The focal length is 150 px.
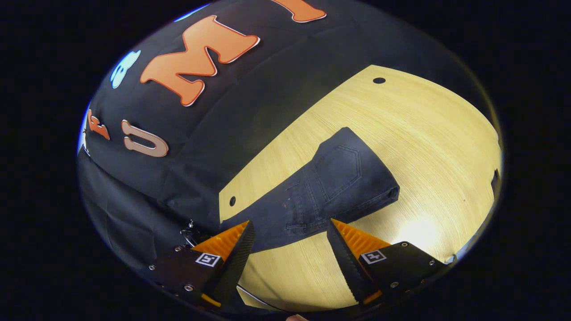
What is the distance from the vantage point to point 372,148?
301 mm

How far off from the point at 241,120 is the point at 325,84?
0.367 meters

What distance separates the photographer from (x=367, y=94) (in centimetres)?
39.1

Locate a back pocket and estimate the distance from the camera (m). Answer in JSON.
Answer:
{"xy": [341, 171], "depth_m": 0.281}

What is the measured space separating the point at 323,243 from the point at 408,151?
308 millimetres

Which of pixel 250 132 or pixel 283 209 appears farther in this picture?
pixel 250 132

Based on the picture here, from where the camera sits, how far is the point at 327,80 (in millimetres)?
449

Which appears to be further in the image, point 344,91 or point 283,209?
point 344,91

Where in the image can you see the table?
[423, 133]

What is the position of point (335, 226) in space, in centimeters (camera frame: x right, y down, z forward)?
(4.9, 7.2, 12.6)

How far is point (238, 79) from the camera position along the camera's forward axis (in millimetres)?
349

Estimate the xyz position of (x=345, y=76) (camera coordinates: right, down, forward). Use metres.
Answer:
(0.248, -0.422, 0.454)

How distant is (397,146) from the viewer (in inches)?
10.04

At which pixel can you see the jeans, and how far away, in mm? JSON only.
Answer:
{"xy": [312, 196], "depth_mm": 318}

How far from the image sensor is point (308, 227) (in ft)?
0.938

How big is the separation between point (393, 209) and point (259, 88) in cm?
52.7

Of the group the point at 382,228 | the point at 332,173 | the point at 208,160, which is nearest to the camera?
the point at 382,228

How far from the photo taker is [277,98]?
45.4cm

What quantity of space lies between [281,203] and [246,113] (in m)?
0.365

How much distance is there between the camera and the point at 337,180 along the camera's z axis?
11.05 inches
